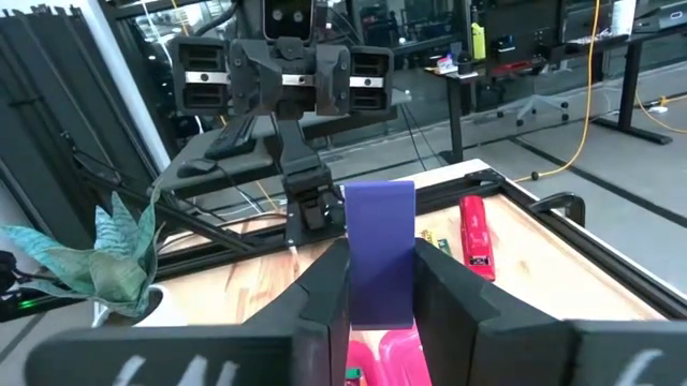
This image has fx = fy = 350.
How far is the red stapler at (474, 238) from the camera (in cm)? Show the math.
True size ≈ 4.3 cm
Opposite edges: (461, 240), (490, 237)
Size in pixels = √((490 − 461)² + (240 − 237)²) = 29 px
Depth = focal length × true size ÷ size in pixels = 350 × 4.3 ÷ 29 = 51.9 cm
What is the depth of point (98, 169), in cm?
56.4
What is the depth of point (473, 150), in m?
3.162
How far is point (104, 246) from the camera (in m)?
0.437
